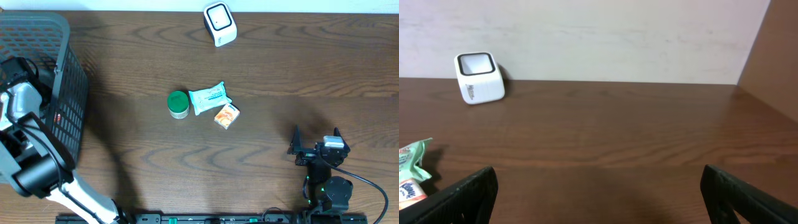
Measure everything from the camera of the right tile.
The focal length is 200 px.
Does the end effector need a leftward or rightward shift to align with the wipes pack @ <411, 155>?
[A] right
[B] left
B
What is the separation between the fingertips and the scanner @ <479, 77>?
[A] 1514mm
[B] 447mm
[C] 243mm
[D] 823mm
B
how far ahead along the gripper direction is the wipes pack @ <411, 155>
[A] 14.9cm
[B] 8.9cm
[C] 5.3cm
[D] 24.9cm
A
